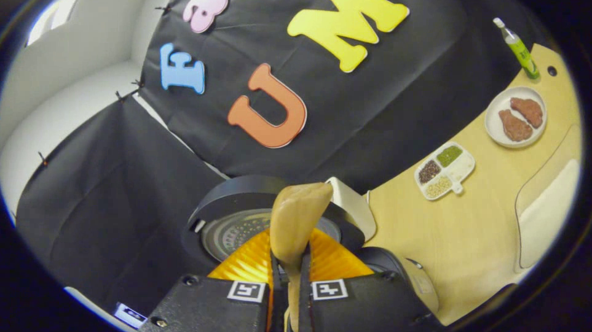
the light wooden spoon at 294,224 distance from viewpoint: 100 millimeters
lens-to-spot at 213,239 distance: 204 millimeters
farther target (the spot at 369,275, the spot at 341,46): The spot at 341,46
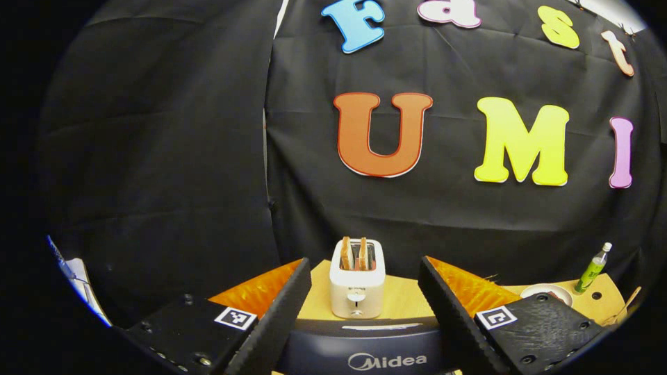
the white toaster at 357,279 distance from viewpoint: 425 millimeters
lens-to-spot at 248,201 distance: 780 millimeters
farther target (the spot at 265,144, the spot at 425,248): The spot at 265,144
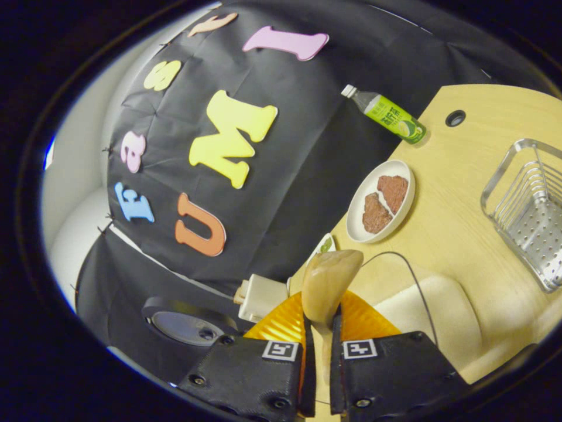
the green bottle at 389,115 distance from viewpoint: 278 millimeters
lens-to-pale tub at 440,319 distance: 115 millimeters
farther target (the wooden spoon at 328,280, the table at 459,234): The table
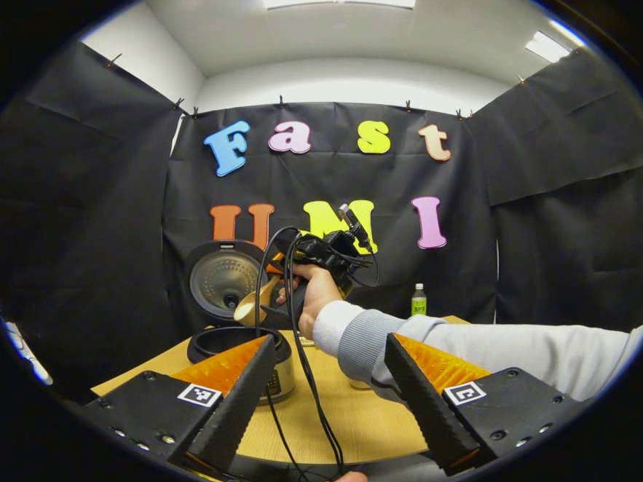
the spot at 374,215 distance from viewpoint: 1140 millimeters
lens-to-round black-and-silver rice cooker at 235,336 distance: 512 millimeters
